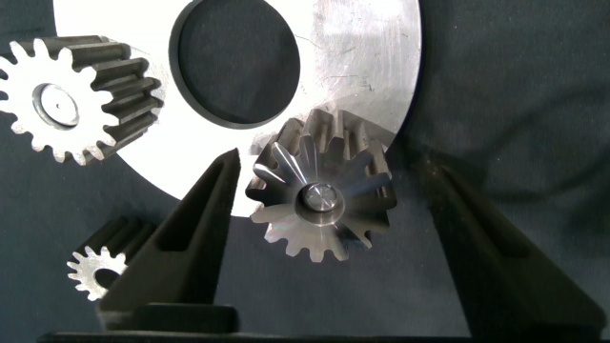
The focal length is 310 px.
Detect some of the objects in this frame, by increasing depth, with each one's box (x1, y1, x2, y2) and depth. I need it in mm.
metal gear: [0, 36, 161, 165]; 99 mm
metal gear: [246, 110, 396, 262]; 106 mm
silver metal ring: [54, 0, 421, 199]; 111 mm
metal gear: [67, 218, 154, 301]; 144 mm

